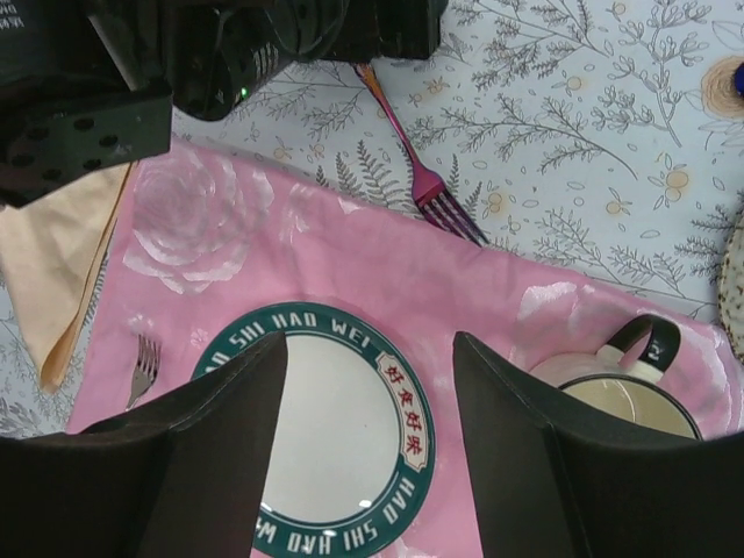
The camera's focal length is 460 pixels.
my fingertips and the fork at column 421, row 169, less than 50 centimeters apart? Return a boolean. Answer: True
